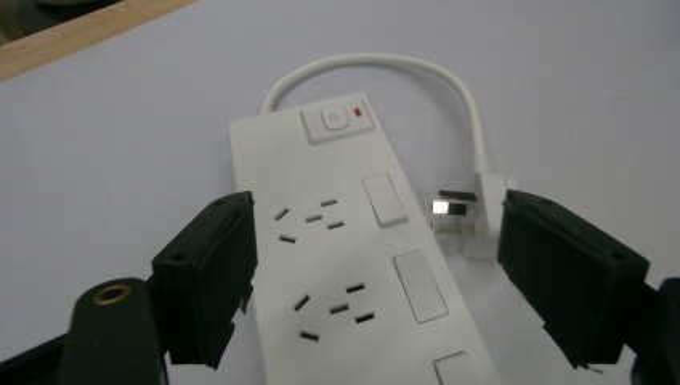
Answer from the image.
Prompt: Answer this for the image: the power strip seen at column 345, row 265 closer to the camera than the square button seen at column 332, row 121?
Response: Yep.

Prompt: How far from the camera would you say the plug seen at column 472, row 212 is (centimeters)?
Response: About 17.1 centimeters.

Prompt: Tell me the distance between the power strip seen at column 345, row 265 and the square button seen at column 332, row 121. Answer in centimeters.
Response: The distance is about 8.5 centimeters.

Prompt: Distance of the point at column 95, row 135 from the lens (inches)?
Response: Approximately 9.2 inches.

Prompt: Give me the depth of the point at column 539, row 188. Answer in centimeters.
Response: I'd say 20.2 centimeters.

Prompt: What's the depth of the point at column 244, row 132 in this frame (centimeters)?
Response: 19.8 centimeters or so.

